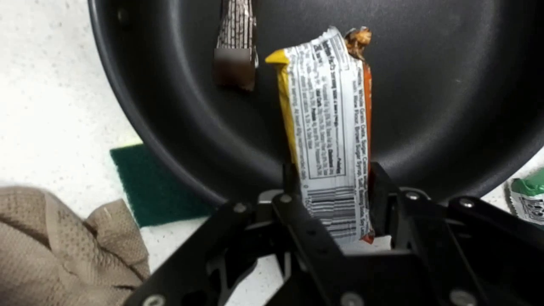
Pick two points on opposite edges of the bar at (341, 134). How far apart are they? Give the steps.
True size ≈ 4.0 cm
Edges: (290, 148), (369, 127)
Apparent size = sqrt((369 - 290)^2 + (148 - 127)^2) = 82 px
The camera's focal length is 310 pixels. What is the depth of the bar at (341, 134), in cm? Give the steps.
Distance from the camera = focal length * true size / apparent size = 310 * 4.0 / 82 = 15.1 cm
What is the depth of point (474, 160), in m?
0.20
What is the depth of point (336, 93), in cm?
14.5
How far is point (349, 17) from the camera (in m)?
0.22
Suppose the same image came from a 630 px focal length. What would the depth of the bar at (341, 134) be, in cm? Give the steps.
Distance from the camera = focal length * true size / apparent size = 630 * 4.0 / 82 = 30.7 cm
